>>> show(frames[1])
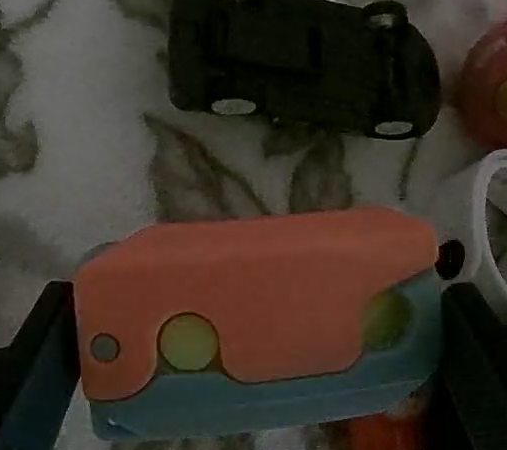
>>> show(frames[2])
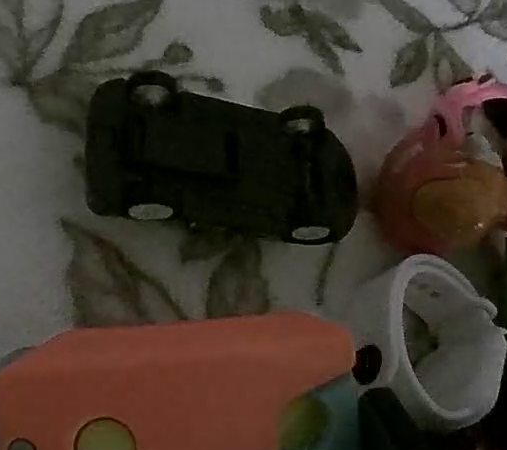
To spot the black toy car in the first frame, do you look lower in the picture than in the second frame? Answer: no
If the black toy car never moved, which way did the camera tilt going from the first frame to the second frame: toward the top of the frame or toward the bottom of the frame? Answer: toward the top of the frame
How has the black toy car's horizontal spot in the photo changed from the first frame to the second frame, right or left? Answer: left
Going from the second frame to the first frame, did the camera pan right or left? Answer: left
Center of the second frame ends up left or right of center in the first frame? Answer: right
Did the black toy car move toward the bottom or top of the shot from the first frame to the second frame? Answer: bottom
